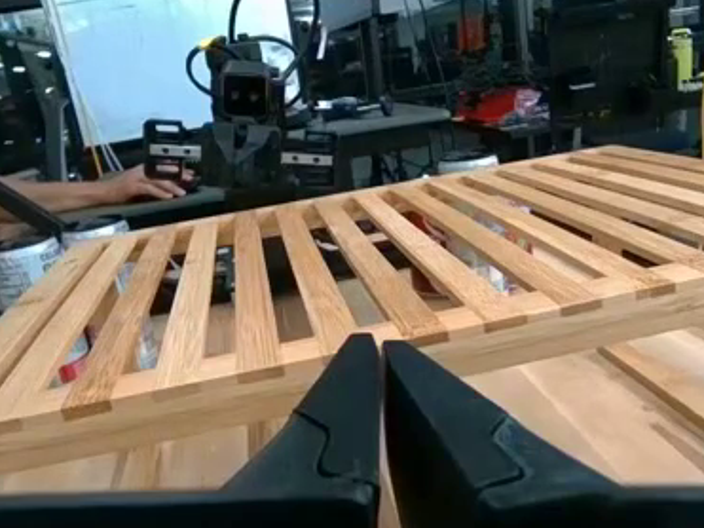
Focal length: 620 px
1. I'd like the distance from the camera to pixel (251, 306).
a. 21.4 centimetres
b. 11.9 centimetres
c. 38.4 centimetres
a
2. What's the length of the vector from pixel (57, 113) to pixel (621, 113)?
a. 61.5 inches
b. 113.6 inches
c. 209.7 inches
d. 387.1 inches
b
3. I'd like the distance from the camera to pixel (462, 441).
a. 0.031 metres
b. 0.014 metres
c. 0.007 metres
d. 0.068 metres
d
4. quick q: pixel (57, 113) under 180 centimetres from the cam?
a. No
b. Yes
a
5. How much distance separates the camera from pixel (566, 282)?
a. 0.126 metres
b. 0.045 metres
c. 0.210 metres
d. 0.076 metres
c
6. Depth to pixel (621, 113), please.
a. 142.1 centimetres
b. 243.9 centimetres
b
